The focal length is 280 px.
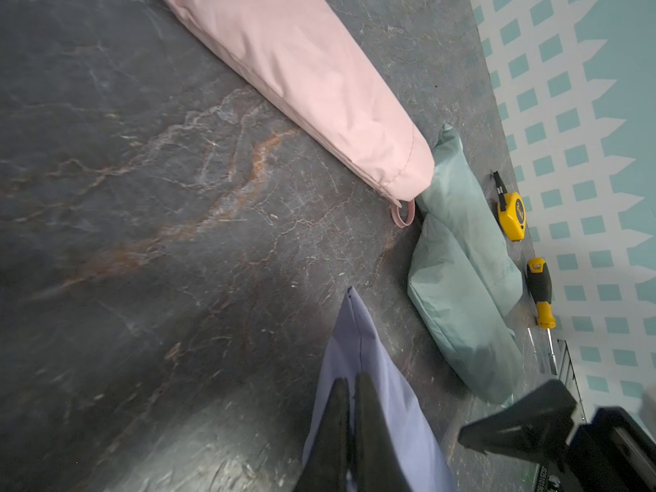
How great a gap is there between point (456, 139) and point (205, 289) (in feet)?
0.754

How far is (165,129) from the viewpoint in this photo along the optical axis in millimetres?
127

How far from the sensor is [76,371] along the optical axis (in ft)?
0.329

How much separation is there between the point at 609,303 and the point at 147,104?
712 millimetres

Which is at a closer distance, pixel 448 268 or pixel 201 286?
pixel 201 286

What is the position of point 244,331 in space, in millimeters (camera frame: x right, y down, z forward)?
(-39, 38, 136)

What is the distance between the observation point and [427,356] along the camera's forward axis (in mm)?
227

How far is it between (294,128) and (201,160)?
0.204ft

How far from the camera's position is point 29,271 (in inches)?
3.81

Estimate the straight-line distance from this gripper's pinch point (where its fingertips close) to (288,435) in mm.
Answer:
67

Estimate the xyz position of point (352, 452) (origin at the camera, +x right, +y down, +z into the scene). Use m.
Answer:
(0.006, 0.046, 0.067)

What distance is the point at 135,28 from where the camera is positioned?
0.411 ft

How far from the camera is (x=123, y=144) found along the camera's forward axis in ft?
0.384

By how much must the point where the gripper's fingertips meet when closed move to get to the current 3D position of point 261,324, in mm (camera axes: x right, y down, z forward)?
(-40, -12, 46)

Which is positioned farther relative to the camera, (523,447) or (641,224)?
(641,224)

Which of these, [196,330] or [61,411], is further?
[196,330]

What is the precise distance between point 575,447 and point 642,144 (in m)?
0.468

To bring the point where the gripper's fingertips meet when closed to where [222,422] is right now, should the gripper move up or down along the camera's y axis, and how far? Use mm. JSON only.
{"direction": "down", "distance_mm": 23}

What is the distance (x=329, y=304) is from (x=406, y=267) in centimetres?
8.8

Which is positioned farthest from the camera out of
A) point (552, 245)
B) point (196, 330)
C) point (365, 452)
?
point (552, 245)

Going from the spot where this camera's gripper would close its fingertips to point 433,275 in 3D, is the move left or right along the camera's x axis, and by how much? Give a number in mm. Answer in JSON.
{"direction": "right", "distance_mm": 68}

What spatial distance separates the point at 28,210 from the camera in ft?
0.323

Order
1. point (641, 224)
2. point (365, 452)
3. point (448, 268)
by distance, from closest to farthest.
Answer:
point (365, 452) → point (448, 268) → point (641, 224)

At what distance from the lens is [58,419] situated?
96 millimetres

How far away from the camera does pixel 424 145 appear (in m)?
0.191

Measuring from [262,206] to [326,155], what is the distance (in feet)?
0.201

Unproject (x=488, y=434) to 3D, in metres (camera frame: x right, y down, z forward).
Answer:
(0.117, 0.128, 0.193)
